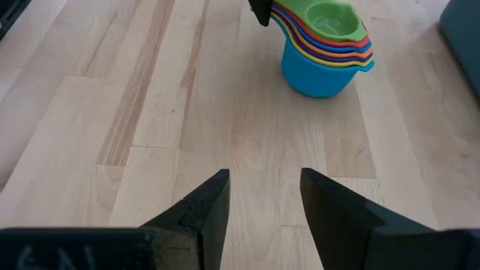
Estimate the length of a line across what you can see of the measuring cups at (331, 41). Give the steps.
Physical span ≈ 8.2 cm
Opposite edges: (283, 52), (367, 34)
Apparent span = sqrt((367 - 283)^2 + (52 - 34)^2) = 86 px
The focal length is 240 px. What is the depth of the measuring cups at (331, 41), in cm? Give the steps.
Distance from the camera = focal length * physical span / apparent span = 240 * 8.2 / 86 = 22.9 cm
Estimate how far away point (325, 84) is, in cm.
25.1
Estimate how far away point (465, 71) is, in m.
0.297
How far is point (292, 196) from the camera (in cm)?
21.5
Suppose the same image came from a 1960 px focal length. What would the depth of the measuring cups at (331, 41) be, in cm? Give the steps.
Distance from the camera = focal length * physical span / apparent span = 1960 * 8.2 / 86 = 186.9 cm
